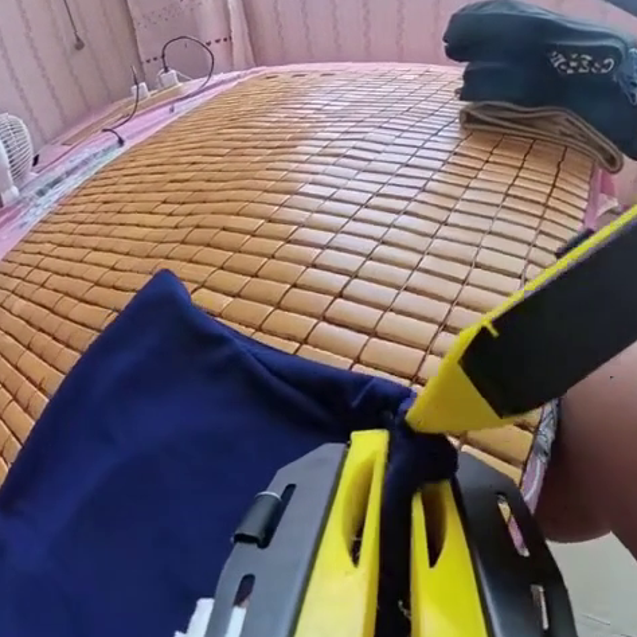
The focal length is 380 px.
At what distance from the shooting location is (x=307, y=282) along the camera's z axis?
0.327m

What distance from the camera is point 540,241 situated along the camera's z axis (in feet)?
1.040

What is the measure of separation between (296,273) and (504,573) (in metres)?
0.300

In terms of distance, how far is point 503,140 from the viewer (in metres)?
0.478

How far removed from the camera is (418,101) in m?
0.639

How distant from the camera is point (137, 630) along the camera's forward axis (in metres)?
0.158

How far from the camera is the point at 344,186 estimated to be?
1.433 feet

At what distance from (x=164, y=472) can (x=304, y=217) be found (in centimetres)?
28.0

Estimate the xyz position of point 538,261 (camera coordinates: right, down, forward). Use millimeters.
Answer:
(187, -60, 300)

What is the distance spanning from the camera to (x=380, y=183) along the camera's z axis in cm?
42.8

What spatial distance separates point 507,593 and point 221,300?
0.315 metres

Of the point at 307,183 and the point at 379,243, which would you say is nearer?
the point at 379,243

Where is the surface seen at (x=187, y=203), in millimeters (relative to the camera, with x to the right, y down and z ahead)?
(-176, -158, 503)

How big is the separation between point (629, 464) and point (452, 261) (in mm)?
214

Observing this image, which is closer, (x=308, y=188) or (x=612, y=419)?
(x=612, y=419)

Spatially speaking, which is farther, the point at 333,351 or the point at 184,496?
the point at 333,351

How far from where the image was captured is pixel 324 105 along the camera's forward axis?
69.4 cm

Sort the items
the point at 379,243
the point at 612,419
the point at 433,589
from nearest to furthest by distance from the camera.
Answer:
the point at 433,589
the point at 612,419
the point at 379,243

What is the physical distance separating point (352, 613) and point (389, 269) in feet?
0.944

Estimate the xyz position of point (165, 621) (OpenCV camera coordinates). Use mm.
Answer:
(-96, 157, 159)

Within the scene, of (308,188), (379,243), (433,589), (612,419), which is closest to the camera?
(433,589)

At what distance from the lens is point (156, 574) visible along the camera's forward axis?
0.179 meters

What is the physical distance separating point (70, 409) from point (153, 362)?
0.086 meters
